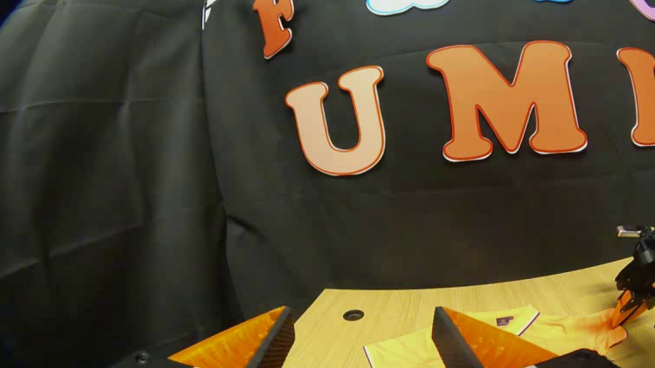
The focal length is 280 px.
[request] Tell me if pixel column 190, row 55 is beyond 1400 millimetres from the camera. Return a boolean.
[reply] false
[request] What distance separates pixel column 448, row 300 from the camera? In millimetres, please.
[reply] About 607 millimetres.
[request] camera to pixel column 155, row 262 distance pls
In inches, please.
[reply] 26.4 inches.
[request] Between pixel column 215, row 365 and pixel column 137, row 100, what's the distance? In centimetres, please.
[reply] It comes to 98.6 centimetres.
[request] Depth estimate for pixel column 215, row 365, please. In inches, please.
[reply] Estimated at 3.2 inches.
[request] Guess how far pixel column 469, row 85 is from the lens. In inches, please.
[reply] It's roughly 21.7 inches from the lens.
